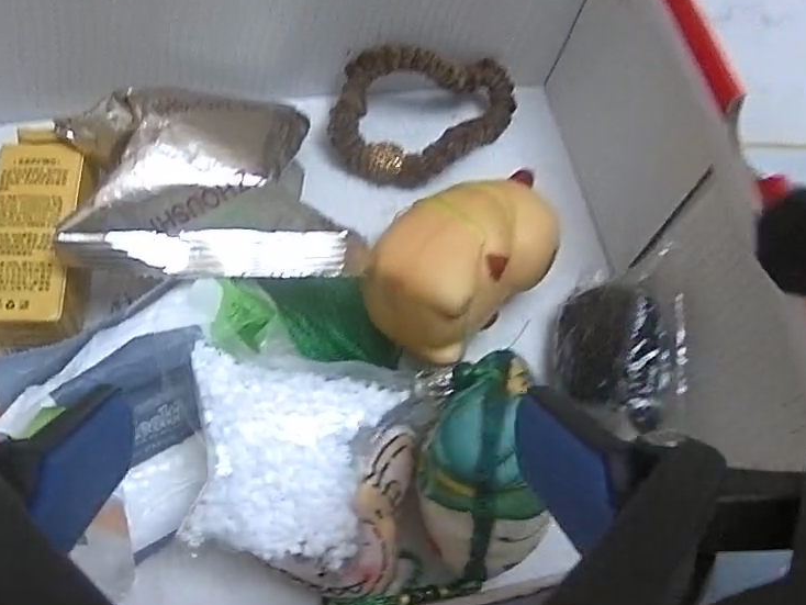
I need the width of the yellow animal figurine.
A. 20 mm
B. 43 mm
B. 43 mm
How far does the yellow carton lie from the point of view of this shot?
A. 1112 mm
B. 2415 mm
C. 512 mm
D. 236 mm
D. 236 mm
